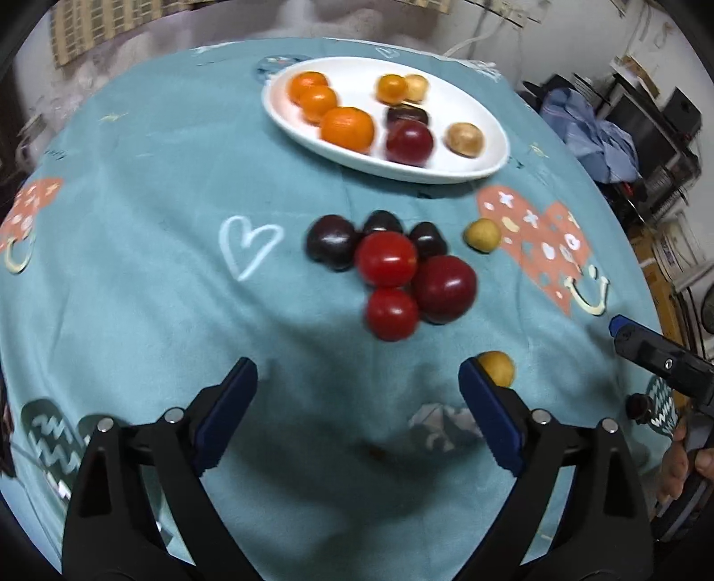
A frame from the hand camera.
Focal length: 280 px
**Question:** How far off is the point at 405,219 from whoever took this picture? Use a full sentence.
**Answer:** The range from the camera to the point at 405,219 is 194mm.

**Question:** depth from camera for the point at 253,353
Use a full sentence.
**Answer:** The depth of the point at 253,353 is 135mm.

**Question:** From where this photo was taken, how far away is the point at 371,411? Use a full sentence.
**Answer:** The depth at the point at 371,411 is 132mm.

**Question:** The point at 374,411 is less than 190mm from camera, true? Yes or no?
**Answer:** yes

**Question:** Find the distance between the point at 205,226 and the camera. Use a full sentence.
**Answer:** From where the picture was taken, the point at 205,226 is about 164mm away.

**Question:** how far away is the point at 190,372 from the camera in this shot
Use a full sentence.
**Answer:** The estimated depth of the point at 190,372 from the camera is 124mm.

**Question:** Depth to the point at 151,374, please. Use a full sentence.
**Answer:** The camera sees the point at 151,374 at a depth of 118mm.

